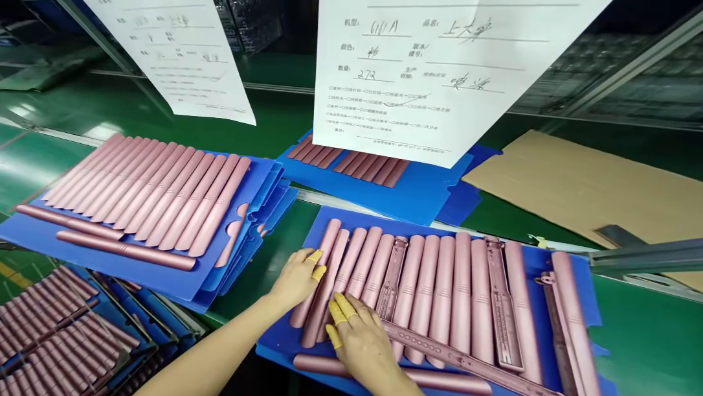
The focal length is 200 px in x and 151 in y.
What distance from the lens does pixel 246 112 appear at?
232 mm

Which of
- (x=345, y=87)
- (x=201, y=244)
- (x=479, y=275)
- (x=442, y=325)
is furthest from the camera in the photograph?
(x=479, y=275)

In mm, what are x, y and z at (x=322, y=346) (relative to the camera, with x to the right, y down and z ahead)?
(-48, 326, 319)

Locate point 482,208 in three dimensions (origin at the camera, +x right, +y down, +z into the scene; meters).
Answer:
(0.306, 0.038, 0.594)

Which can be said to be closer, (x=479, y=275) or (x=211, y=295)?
(x=211, y=295)

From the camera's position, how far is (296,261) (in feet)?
1.117

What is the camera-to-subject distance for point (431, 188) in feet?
2.002

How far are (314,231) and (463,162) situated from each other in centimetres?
50.4

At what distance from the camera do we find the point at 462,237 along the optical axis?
462mm

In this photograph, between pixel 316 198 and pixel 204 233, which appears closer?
pixel 204 233

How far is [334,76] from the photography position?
17.8 cm

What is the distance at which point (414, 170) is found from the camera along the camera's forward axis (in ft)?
2.087

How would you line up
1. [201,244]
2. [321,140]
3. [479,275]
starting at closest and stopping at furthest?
[321,140] → [201,244] → [479,275]

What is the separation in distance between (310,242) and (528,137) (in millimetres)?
776

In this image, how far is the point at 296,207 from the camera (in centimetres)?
55.1

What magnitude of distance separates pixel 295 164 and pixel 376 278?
0.457 m

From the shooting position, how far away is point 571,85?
2.570 feet

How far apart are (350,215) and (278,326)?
32.0 centimetres

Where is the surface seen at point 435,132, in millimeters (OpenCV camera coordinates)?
(68, -74, 204)

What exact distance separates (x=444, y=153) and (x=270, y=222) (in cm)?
38.6

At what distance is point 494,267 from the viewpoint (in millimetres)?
444

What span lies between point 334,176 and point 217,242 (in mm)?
390

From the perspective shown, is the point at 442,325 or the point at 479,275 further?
the point at 479,275
